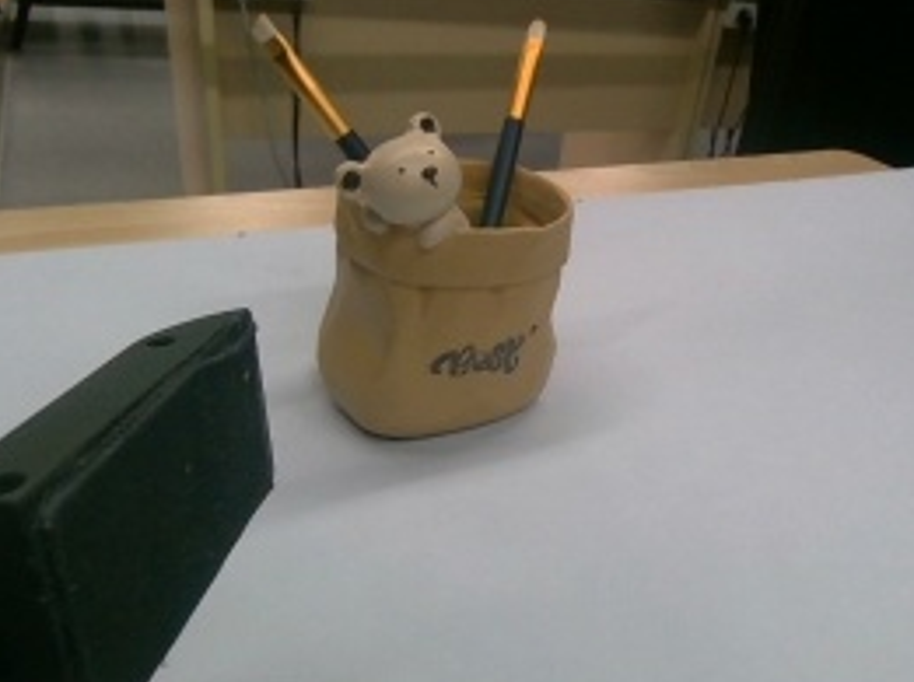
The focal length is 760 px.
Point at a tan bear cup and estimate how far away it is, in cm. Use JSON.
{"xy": [435, 344], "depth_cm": 23.9}
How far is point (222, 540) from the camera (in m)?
0.083
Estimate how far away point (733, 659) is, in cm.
20.3
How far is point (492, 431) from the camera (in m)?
0.272
